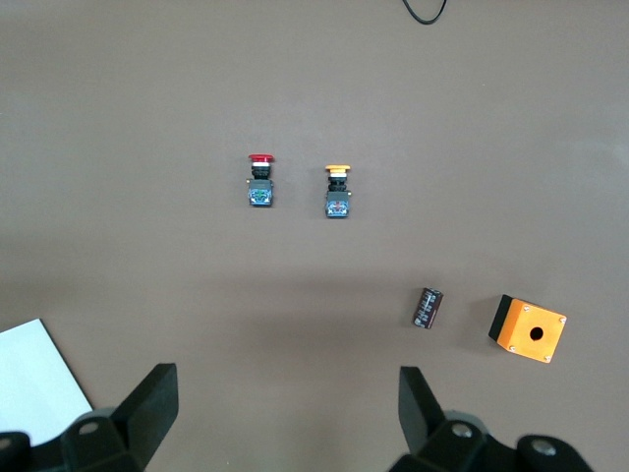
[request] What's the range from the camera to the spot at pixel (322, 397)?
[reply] Approximately 64.4 centimetres.
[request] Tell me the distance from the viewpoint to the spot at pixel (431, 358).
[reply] Approximately 63.8 centimetres.
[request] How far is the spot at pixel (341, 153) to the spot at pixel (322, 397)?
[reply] Approximately 40.8 centimetres.
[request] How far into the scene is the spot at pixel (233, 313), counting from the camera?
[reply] Approximately 62.9 centimetres.
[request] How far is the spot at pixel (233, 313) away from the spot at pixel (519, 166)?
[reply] Approximately 52.3 centimetres.
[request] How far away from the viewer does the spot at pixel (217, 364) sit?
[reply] Approximately 63.7 centimetres.
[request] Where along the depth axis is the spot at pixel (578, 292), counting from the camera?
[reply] Approximately 62.9 centimetres.
